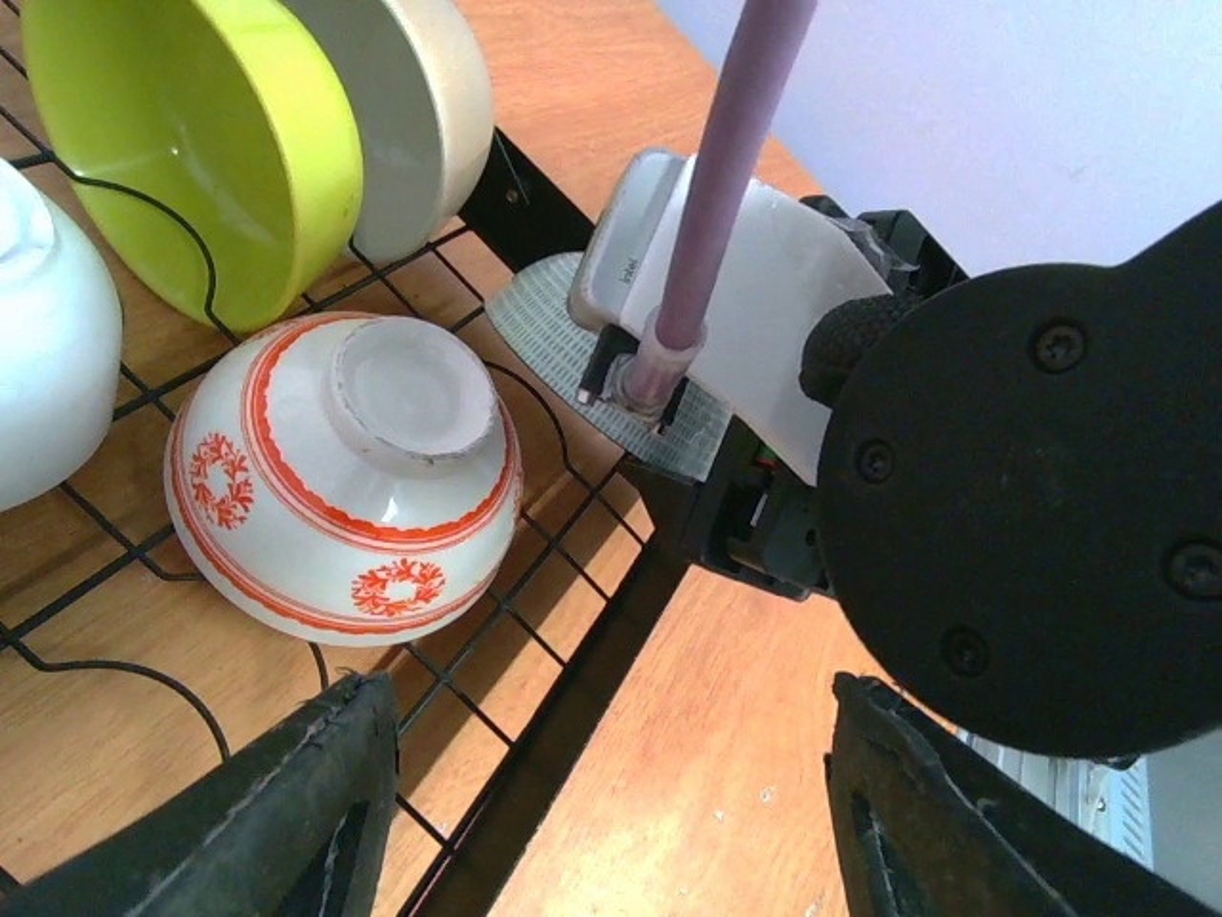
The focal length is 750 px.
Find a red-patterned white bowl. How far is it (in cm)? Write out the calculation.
Pixel: (346, 459)
Edge pixels: (165, 479), (520, 479)
Size in pixels = 520 - 165 = 355 px
Physical size ≈ 10.4 cm
Distance from the camera = focal length · physical size / size in pixels = 750 · 10.4 / 355 = 22.0 cm
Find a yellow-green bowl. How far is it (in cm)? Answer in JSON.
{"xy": [197, 104], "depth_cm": 25.5}
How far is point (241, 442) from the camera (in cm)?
20.2
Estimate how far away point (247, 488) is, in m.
0.200
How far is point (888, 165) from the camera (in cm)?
71.4
